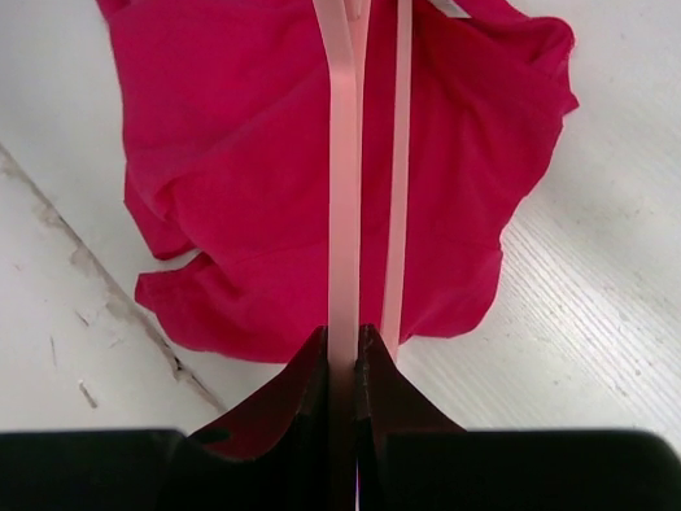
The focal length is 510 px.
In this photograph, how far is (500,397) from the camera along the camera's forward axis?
0.285 metres

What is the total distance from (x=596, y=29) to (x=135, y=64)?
0.272 metres

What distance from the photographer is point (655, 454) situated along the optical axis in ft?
0.105

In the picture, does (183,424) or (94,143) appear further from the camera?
(94,143)

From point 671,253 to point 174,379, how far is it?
29.8 centimetres

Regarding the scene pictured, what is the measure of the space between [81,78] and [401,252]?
238 mm

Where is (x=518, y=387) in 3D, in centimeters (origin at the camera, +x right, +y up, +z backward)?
(10.1, -7.5, -28.4)

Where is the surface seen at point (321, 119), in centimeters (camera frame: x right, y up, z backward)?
(-1.0, 7.3, -27.9)

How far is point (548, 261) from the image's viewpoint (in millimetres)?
290

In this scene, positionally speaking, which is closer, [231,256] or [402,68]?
[231,256]

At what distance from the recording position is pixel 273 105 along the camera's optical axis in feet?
0.929

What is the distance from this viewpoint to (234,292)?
281mm

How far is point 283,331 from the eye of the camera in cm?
28.0

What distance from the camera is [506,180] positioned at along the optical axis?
28.0 centimetres

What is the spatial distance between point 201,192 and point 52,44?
0.577ft

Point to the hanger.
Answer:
(341, 149)

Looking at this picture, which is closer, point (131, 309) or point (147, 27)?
point (147, 27)

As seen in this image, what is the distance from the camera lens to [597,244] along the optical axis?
0.288 metres
